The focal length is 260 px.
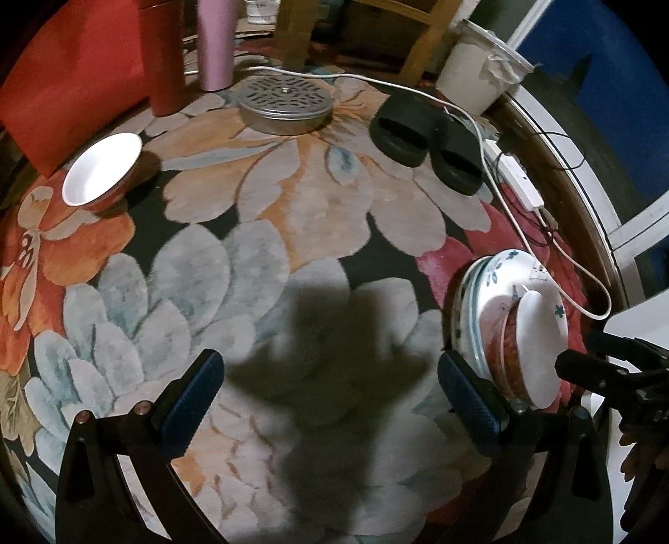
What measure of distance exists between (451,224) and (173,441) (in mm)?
358

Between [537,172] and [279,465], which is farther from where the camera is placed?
[537,172]

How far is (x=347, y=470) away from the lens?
180 mm

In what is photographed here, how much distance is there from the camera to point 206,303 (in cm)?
20.6

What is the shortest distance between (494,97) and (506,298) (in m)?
0.60

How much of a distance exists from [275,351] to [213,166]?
219mm

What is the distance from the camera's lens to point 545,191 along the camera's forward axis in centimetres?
48.0

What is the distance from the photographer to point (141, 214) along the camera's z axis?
0.21 metres

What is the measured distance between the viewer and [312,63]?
16.49 inches

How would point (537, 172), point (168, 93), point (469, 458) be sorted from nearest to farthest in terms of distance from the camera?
point (469, 458) < point (168, 93) < point (537, 172)

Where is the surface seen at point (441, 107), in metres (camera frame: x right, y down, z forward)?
(0.240, -0.382, 0.444)

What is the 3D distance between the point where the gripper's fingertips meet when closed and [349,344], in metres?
0.10

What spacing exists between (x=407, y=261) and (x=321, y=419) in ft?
0.60

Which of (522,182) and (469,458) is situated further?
(522,182)

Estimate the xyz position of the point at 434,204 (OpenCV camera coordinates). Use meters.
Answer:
(0.138, -0.102, 0.324)

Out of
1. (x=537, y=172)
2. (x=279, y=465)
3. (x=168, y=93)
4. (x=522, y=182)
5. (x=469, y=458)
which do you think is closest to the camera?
(x=279, y=465)

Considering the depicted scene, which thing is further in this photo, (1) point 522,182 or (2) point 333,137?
(1) point 522,182

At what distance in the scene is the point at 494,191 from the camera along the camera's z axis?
0.39 meters

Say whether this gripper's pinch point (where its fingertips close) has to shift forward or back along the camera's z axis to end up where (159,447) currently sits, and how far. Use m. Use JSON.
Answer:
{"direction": "back", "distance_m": 0.078}

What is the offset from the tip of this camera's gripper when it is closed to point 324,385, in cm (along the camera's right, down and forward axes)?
(-0.8, 5.6, 7.6)

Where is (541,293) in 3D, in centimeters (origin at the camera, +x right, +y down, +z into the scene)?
(27.4, 2.0, 25.7)

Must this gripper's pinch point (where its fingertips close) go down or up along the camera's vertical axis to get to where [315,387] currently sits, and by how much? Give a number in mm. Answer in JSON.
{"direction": "down", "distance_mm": 57}

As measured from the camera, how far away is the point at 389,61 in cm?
52.2

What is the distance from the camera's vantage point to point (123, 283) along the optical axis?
0.613 ft

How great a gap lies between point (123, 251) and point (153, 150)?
0.15 metres

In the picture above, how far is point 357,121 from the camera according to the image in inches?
13.97

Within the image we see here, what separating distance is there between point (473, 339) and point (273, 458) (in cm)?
20.4
